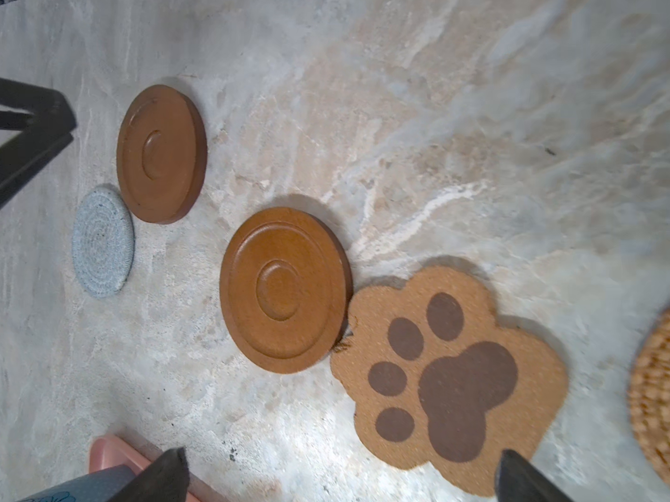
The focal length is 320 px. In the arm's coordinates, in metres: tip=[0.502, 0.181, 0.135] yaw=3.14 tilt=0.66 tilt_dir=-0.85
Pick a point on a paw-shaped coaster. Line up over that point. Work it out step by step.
Paw-shaped coaster: pixel (454, 384)
Where the gripper would land: (411, 379)
Offset right in the picture ~ 0.025 m
Offset up in the picture ~ 0.000 m
Picture right, in the arm's axes = (cos(yaw), sin(yaw)) = (cos(3.14), sin(3.14)) = (-1.000, 0.002)
Picture up, in the arm's axes = (-sin(yaw), cos(yaw)) = (-0.002, -1.000)
Move = offset right * picture right + offset up * picture up = 0.025 * (-1.000, 0.002) + 0.000 * (-0.002, -1.000) = (-0.025, 0.000) m
Target = tip + move = (0.502, 0.181) + (-0.025, 0.000) = (0.477, 0.181) m
Length of the move = sqrt((-0.025)**2 + 0.000**2) = 0.025 m
Lined up before the move (within 0.02 m)? 0.025 >= 0.02, so no
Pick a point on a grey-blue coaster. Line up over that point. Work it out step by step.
Grey-blue coaster: pixel (102, 225)
Where the gripper would land: (411, 379)
Offset right in the picture ~ -0.315 m
Offset up in the picture ~ 0.114 m
Picture right, in the arm's axes = (cos(yaw), sin(yaw)) = (cos(3.14), sin(3.14)) = (-1.000, 0.002)
Picture up, in the arm's axes = (-sin(yaw), cos(yaw)) = (-0.002, -1.000)
Move = offset right * picture right + offset up * picture up = -0.315 * (-1.000, 0.002) + 0.114 * (-0.002, -1.000) = (0.315, -0.115) m
Target = tip + move = (0.502, 0.181) + (0.315, -0.115) = (0.817, 0.066) m
Length of the move = sqrt(0.315**2 + (-0.115)**2) = 0.335 m
Lined up before the move (within 0.02 m)? 0.335 >= 0.02, so no
